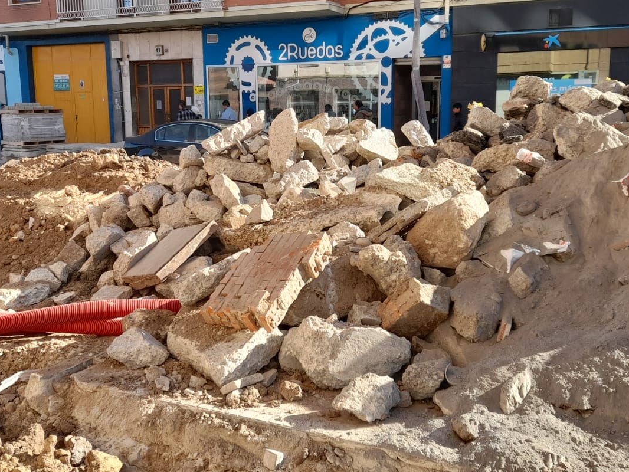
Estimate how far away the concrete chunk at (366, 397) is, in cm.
352.1
